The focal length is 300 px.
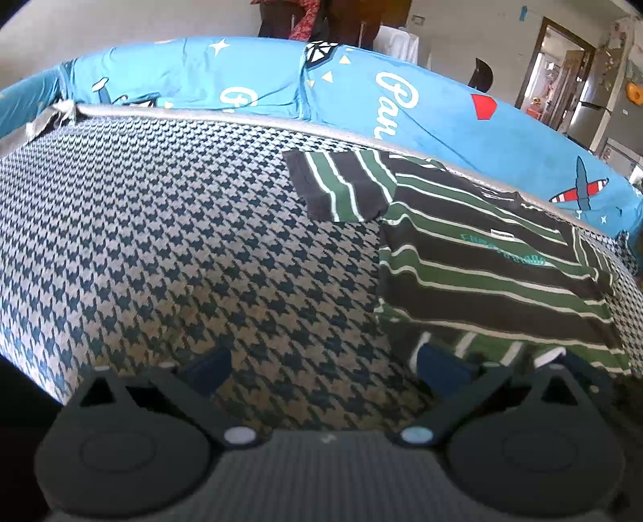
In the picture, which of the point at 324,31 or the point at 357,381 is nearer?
the point at 357,381

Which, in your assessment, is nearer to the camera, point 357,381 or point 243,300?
point 357,381

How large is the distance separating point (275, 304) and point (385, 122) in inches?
16.80

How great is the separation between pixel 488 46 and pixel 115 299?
172.79 inches

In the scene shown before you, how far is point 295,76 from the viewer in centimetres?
46.2

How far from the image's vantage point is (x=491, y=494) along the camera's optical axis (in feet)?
0.128

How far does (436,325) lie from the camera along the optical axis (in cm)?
23.3

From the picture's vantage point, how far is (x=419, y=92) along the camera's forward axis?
456 millimetres

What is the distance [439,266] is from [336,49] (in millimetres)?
450

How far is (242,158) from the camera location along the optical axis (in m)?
0.388

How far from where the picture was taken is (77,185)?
0.300 m

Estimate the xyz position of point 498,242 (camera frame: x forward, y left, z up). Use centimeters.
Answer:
(35.5, -22.8, 4.7)

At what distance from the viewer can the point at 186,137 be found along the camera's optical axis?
421mm

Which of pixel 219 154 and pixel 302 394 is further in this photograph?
pixel 219 154

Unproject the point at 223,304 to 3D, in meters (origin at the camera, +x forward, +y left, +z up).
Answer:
(0.222, 0.081, -0.021)

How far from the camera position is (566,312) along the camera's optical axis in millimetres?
283

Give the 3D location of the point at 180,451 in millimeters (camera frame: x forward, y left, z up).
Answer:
(51, 32, -38)

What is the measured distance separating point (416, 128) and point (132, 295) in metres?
0.520

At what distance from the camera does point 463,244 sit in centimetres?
33.6

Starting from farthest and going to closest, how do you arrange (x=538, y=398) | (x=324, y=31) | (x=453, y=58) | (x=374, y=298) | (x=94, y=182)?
(x=453, y=58)
(x=324, y=31)
(x=94, y=182)
(x=374, y=298)
(x=538, y=398)

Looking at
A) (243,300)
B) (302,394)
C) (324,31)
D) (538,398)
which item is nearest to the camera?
(538,398)

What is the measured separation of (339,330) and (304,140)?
358 mm

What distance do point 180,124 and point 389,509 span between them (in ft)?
1.979
